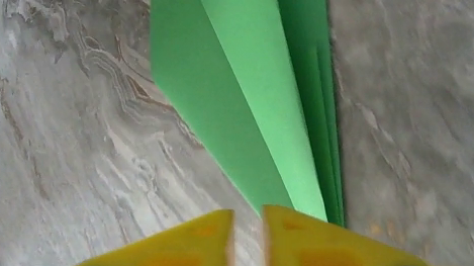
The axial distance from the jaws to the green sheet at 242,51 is 8.3 centimeters.
